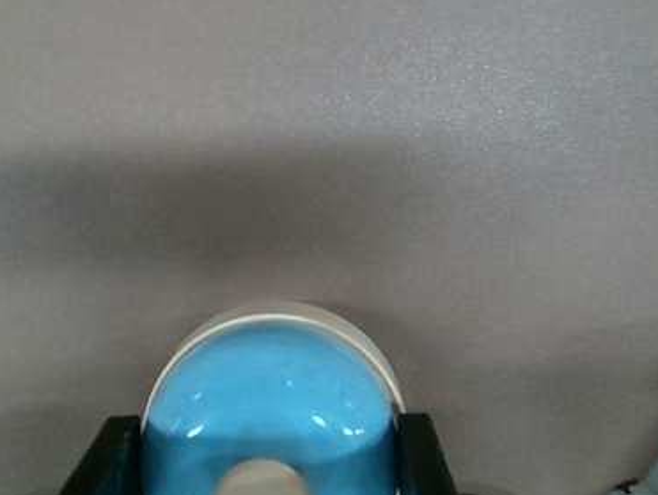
Quick one: depth of the surface at (227, 73)?
16.4cm
Depth to the surface at (93, 229), please.
16.9cm
At which pixel can you see the blue bell, and how far away, in centimetres?
(270, 469), 13.2cm
